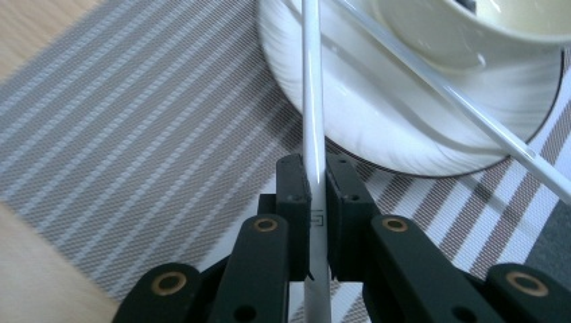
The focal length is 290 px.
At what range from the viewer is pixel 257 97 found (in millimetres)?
178

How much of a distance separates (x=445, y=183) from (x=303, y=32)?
0.126 m

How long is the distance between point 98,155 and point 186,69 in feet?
0.230

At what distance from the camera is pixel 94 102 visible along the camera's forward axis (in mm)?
167

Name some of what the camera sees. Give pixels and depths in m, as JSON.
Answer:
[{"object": "white chopstick", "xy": [313, 121], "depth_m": 0.113}]

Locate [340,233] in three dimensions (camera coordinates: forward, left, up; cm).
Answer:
(7.8, -1.5, -1.9)

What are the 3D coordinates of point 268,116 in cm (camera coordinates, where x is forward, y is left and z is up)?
(17.7, 1.0, 2.7)

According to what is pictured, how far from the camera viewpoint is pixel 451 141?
0.174m

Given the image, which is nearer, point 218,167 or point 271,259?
point 271,259

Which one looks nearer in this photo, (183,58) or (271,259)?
(271,259)

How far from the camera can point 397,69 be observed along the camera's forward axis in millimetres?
185

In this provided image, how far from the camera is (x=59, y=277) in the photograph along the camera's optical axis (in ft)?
0.485

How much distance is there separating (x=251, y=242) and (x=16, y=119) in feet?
0.575

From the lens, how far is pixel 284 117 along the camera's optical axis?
0.582 feet

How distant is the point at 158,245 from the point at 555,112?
268 millimetres

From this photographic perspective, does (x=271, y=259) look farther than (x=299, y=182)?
No

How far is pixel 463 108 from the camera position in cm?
17.1

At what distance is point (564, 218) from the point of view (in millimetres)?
184
